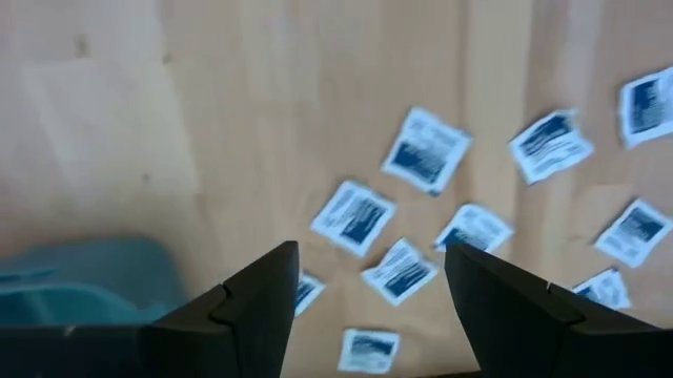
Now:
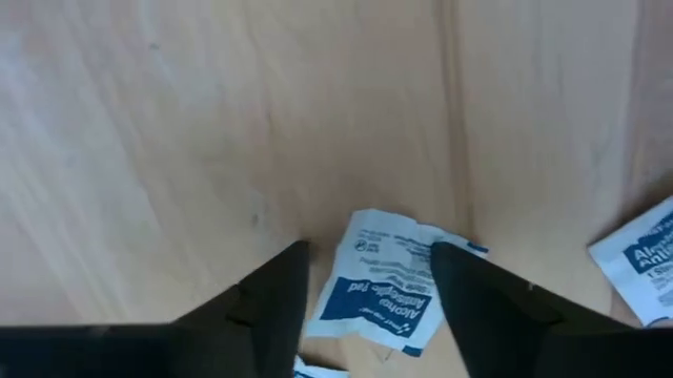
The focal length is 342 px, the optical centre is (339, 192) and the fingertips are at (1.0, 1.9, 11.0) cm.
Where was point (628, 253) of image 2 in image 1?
[522, 147]
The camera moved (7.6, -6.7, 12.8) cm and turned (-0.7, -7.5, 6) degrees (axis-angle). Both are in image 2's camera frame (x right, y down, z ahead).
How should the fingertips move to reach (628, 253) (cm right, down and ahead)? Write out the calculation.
Same point in image 1: (522, 147)
Lens distortion: small
With the camera's turn undone = (522, 147) rotated by (0.7, 7.5, -6) degrees = (578, 116)
Parallax in y = 116 - 253 = -137 px
Pixels from centre = 116 - 192 = -76 px
Depth = (focal length * move down - pixels from centre * move ahead) / parallax = (342 * (-6.7) - (-76) * 12.8) / (-137) = (-2291.4 - (-972.8)) / (-137) = -1318.6 / (-137) = 9.6 cm
Right of the camera ≈ 8.3 cm
Down from the camera ≈ 1.7 cm
Offset = (right, down, depth) - fingertips = (8.3, 1.7, 9.6) - (1.0, 1.9, 11.0) = (7.3, -0.2, -1.4) cm
Between the fingers? no
